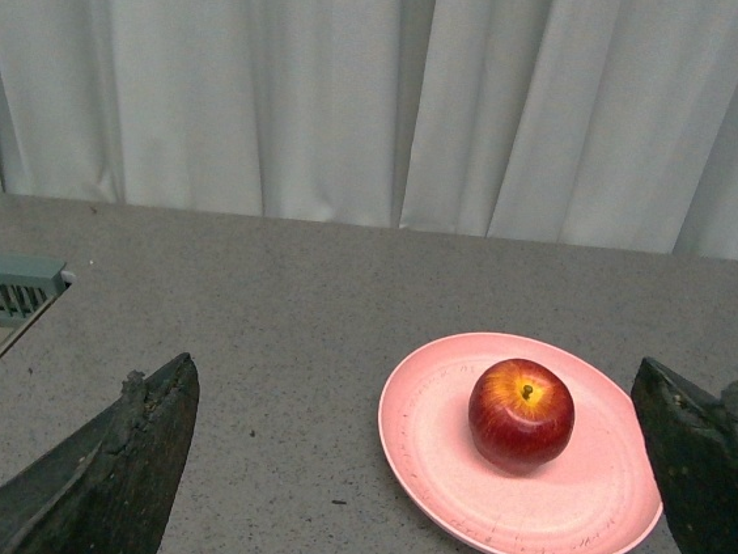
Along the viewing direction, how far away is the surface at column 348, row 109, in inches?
Around 26.4 in.
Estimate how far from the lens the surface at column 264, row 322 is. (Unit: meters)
Maybe 0.562 m.
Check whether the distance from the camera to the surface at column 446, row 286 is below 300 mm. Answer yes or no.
No.
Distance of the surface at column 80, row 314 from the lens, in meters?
I'd estimate 0.555 m.
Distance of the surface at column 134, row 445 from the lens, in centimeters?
Around 7.4 cm.
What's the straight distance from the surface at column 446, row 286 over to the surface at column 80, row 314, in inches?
About 16.4 in, straight-line.
